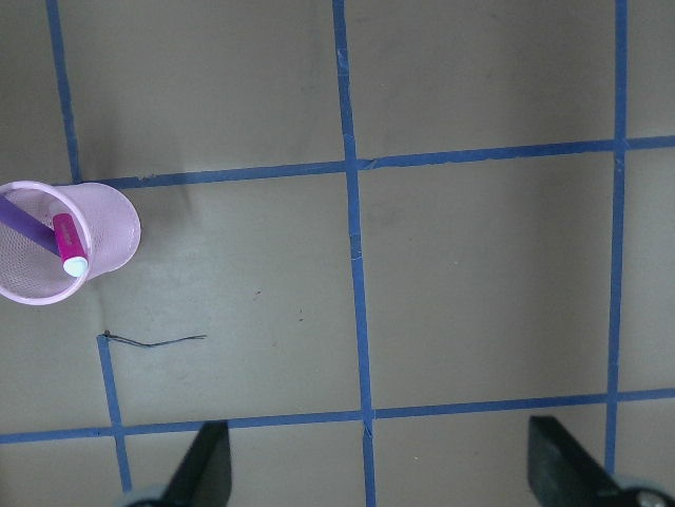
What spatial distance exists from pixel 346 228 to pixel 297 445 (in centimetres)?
22.1

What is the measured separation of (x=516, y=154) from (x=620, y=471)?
336 millimetres

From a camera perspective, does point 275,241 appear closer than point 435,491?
Yes

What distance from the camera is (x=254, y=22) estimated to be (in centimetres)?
41.7

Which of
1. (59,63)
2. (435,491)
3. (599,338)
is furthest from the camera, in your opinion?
(435,491)

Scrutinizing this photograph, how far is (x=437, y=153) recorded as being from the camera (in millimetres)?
436

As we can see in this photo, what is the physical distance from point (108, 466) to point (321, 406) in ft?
0.74

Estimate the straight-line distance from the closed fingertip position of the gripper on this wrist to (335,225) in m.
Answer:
0.30

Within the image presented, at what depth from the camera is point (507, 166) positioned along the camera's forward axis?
1.436ft

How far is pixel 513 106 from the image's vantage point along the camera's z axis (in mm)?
428

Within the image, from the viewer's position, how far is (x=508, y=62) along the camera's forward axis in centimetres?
42.2

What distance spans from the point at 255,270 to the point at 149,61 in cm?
20.4

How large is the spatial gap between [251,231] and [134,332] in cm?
15.0

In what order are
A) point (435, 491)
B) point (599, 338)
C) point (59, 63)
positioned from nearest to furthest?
point (59, 63) → point (599, 338) → point (435, 491)

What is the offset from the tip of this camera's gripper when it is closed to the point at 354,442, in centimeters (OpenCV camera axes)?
(0.3, 12.9, 32.6)

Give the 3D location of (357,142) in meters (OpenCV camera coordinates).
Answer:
(0.015, -0.099, 0.435)

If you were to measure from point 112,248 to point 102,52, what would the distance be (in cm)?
17.4

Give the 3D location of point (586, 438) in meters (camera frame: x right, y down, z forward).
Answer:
(0.245, 0.183, 0.484)

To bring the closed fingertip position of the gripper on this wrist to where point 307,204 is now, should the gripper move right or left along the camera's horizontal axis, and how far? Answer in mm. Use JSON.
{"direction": "left", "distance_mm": 41}

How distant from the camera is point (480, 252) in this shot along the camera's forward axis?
1.482 ft

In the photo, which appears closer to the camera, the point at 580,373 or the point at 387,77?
the point at 387,77

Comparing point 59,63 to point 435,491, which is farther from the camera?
point 435,491

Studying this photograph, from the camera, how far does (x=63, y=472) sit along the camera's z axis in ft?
1.62

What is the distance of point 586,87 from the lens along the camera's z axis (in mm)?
425

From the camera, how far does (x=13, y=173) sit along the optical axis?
1.447 ft

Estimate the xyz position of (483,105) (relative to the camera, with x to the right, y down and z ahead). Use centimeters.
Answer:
(12.6, -13.0, 42.9)

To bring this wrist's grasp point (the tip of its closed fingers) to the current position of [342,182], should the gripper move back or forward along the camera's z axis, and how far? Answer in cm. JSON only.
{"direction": "forward", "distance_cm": 28.1}
